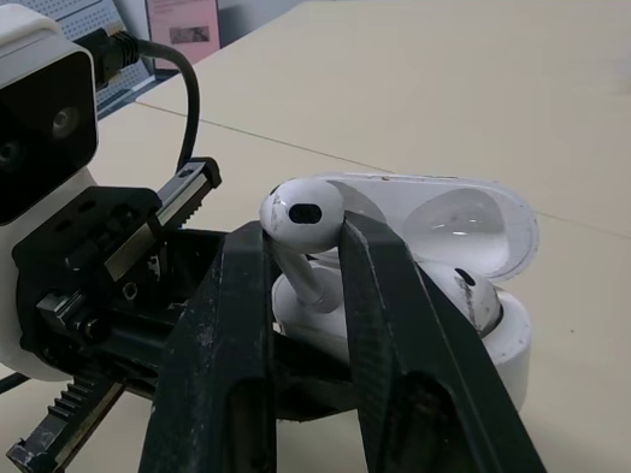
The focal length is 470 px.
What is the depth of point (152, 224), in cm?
14.8
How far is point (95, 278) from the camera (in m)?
0.128
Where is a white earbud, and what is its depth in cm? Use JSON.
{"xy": [302, 213], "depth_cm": 9.5}
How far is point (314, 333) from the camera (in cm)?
10.1
